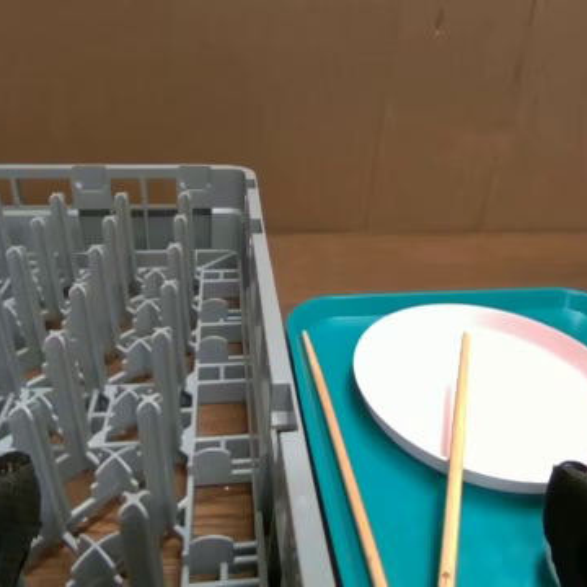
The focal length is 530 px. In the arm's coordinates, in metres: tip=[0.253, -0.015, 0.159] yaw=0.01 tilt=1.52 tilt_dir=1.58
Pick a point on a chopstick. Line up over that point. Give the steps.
Chopstick: at (370, 553)
Where the gripper would land: below the picture
Error right in the picture ≈ 0.047 m
Error up in the picture ≈ 0.099 m
Picture right, in the arm's axes = (cos(yaw), sin(yaw)) = (cos(0.01), sin(0.01)) = (1.000, 0.010)
Picture up, in the arm's axes = (-sin(yaw), cos(yaw)) = (-0.010, 1.000)
Move = error right × picture right + error up × picture up = 0.047 × (1.000, 0.010) + 0.099 × (-0.010, 1.000) = (0.046, 0.099) m
Target = tip + move = (0.253, -0.015) + (0.046, 0.099) = (0.299, 0.084) m
Length of the move = √(0.046² + 0.099²) = 0.109 m
Lined up before moving (within 0.02 m)? 0.109 ≥ 0.02, so no
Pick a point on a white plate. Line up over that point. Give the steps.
White plate: at (548, 392)
Where the gripper would land: below the picture
Error right in the picture ≈ 0.187 m
Error up in the picture ≈ 0.225 m
Picture right, in the arm's axes = (cos(yaw), sin(yaw)) = (cos(0.01), sin(0.01)) = (1.000, 0.010)
Picture up, in the arm's axes = (-sin(yaw), cos(yaw)) = (-0.010, 1.000)
Move = error right × picture right + error up × picture up = 0.187 × (1.000, 0.010) + 0.225 × (-0.010, 1.000) = (0.185, 0.227) m
Target = tip + move = (0.253, -0.015) + (0.185, 0.227) = (0.438, 0.212) m
Length of the move = √(0.185² + 0.227²) = 0.293 m
Lined up before moving (within 0.02 m)? 0.293 ≥ 0.02, so no
